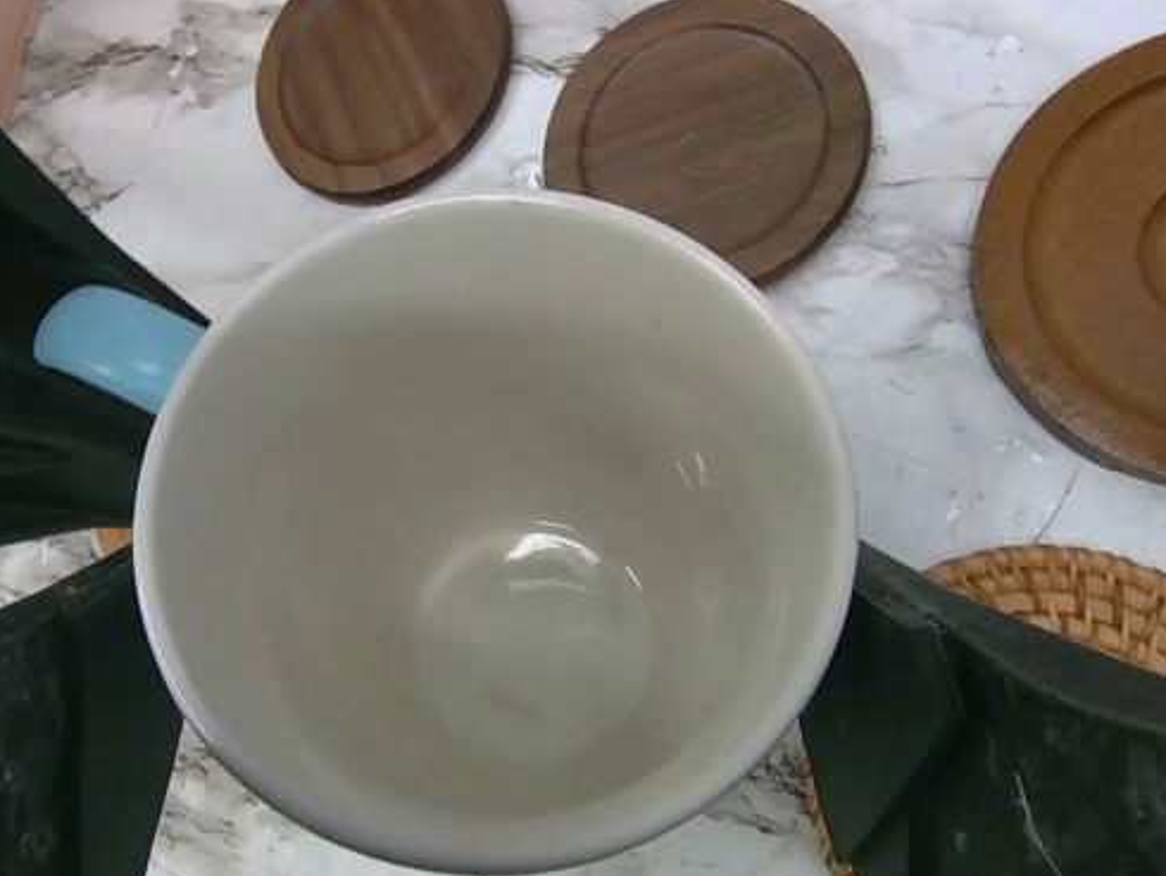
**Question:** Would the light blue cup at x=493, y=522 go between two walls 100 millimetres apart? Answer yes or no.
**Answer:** yes

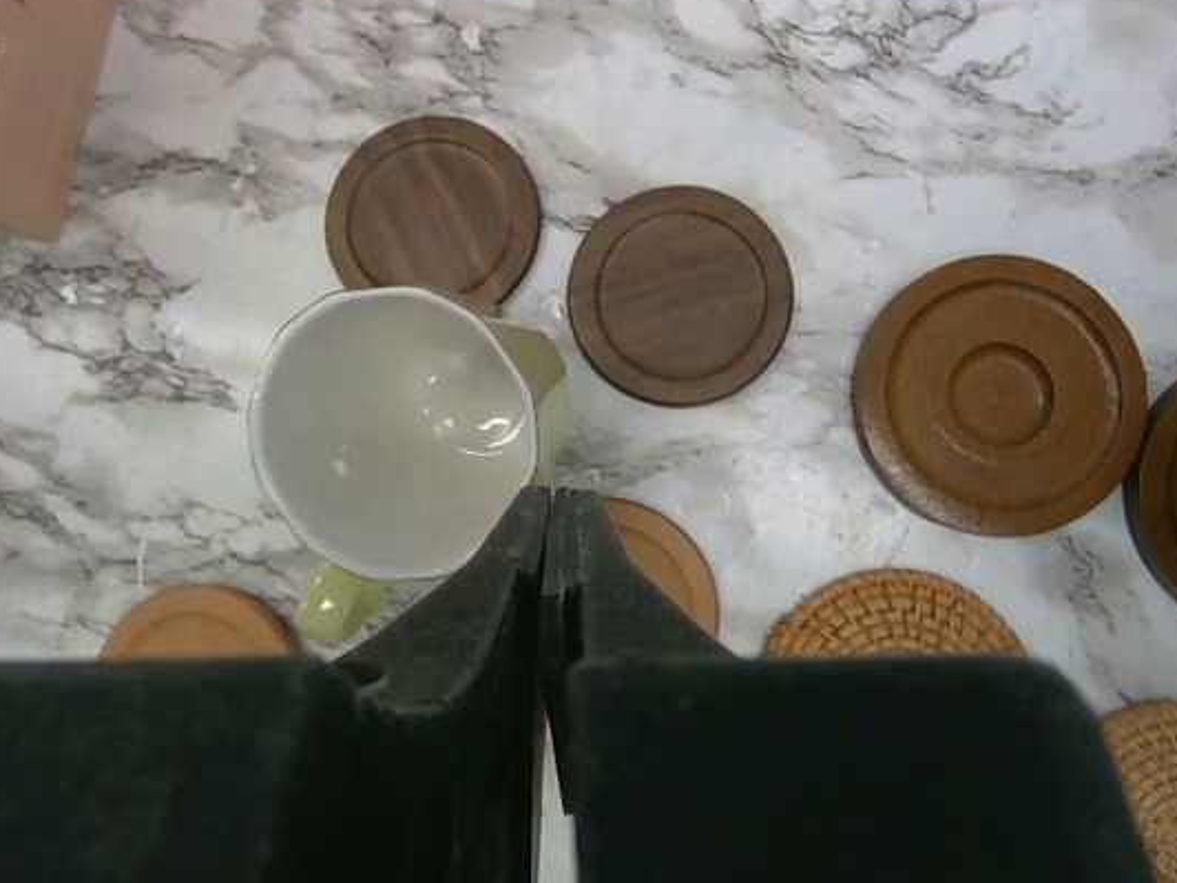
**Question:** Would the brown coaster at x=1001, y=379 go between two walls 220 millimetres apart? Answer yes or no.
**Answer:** yes

